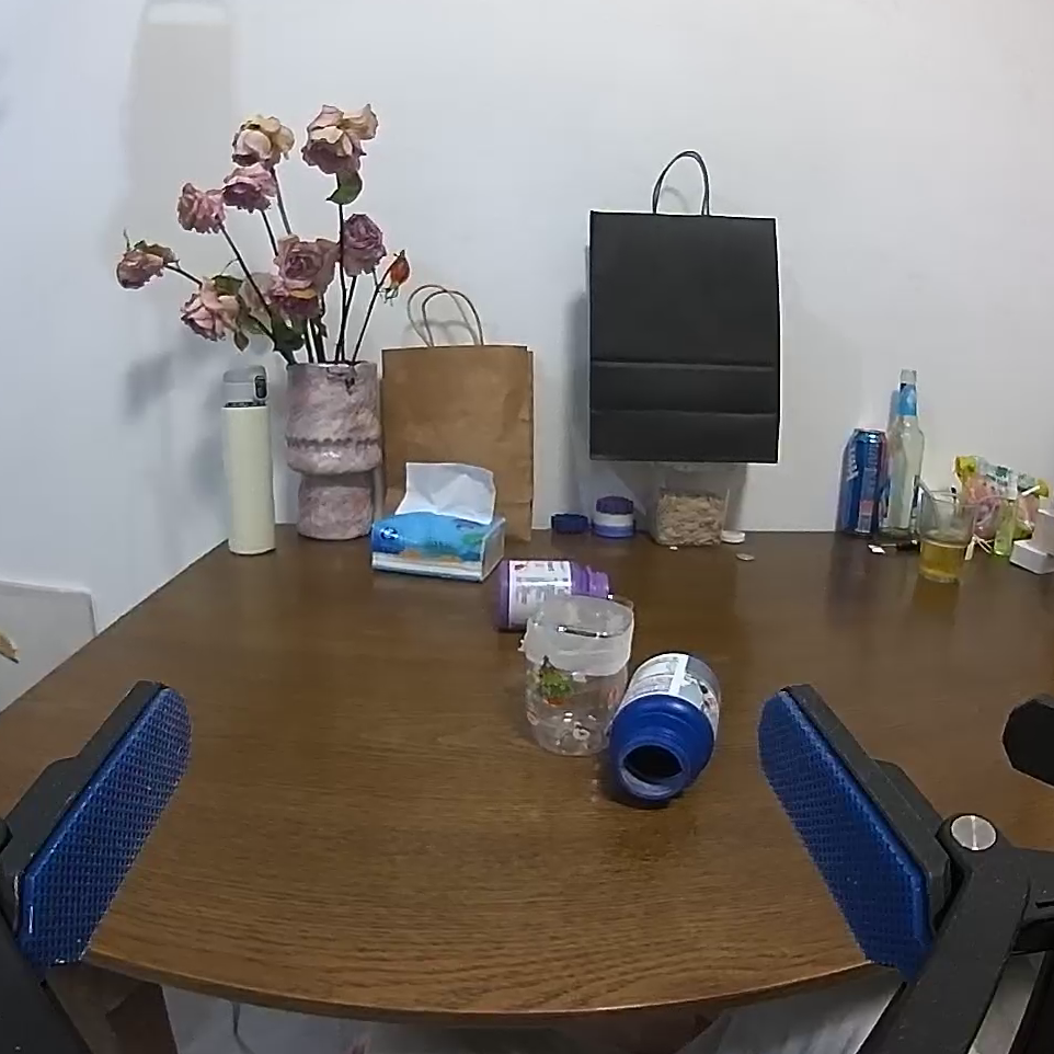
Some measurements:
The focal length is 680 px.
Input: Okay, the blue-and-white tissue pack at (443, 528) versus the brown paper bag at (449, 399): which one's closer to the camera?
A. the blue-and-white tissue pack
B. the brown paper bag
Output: A. the blue-and-white tissue pack
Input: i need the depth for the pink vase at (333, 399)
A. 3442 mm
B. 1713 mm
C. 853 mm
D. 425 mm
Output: C. 853 mm
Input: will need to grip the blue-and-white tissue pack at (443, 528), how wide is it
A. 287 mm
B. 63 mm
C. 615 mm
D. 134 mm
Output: D. 134 mm
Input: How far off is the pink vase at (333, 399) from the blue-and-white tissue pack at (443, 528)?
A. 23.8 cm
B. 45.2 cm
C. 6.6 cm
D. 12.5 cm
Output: A. 23.8 cm
